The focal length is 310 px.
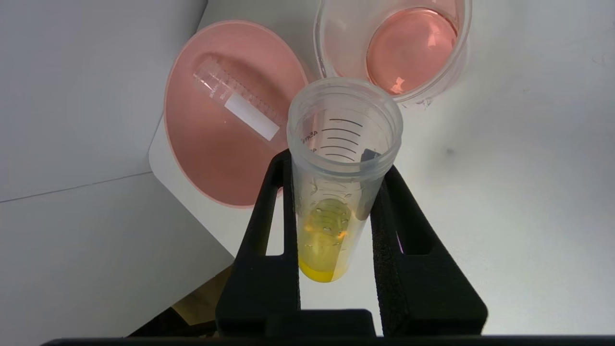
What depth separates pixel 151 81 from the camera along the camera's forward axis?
0.342m

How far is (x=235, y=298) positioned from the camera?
69 mm

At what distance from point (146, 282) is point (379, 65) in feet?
1.903

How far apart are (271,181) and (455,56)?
111 millimetres

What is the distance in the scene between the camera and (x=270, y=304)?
6.8 cm

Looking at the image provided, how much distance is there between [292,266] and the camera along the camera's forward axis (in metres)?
0.077

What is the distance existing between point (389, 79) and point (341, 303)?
9.08 inches

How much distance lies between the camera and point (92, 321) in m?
0.510

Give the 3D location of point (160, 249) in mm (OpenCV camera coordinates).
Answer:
(-266, 146, 570)

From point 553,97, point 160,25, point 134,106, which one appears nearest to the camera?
point 553,97

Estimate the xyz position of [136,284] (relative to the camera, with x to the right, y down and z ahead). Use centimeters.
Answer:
(-30.8, 20.9, 56.4)

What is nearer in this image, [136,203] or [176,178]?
[176,178]

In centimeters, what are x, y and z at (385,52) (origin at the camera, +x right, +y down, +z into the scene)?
(6.8, -9.9, 26.0)

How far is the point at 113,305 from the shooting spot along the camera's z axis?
0.537m

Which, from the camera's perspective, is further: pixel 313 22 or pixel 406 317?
pixel 313 22

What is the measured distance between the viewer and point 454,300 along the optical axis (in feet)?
0.217

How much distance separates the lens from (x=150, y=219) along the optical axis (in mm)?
495

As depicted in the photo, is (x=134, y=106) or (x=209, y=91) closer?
(x=209, y=91)

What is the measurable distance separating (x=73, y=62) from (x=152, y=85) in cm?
8.6

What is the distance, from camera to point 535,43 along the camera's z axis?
216mm

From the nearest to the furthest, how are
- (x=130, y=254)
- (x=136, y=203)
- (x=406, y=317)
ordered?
(x=406, y=317), (x=136, y=203), (x=130, y=254)

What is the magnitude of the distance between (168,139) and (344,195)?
0.233 metres

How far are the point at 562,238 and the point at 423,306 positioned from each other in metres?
0.236
